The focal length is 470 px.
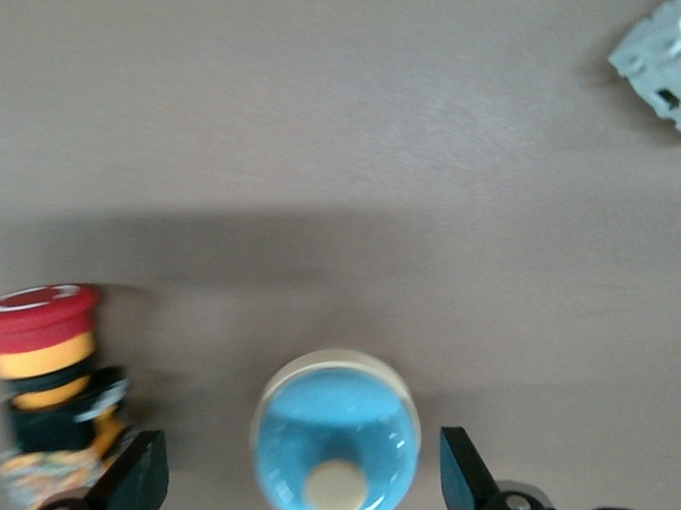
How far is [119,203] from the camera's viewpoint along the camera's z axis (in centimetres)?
17.2

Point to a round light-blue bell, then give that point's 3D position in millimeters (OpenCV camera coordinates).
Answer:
(333,455), at (-2, 65, 150)

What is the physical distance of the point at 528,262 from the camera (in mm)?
176

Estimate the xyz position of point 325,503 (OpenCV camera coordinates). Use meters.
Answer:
(-0.005, 0.080, 0.148)

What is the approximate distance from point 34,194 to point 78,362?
6.5 centimetres

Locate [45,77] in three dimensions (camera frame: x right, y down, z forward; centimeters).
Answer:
(-10.6, -6.4, 16.5)

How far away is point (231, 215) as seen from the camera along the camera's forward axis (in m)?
0.173

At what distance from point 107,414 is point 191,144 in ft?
0.341

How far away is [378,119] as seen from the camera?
6.59 inches

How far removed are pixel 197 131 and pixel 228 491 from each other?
0.144 m

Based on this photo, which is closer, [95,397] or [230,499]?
[95,397]

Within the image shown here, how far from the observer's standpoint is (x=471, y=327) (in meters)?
0.179

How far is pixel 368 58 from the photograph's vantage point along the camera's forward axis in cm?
16.5

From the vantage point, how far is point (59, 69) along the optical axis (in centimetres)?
16.5

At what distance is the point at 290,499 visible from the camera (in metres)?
0.153

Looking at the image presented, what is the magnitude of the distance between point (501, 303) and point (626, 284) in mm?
48

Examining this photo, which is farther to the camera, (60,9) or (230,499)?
(230,499)
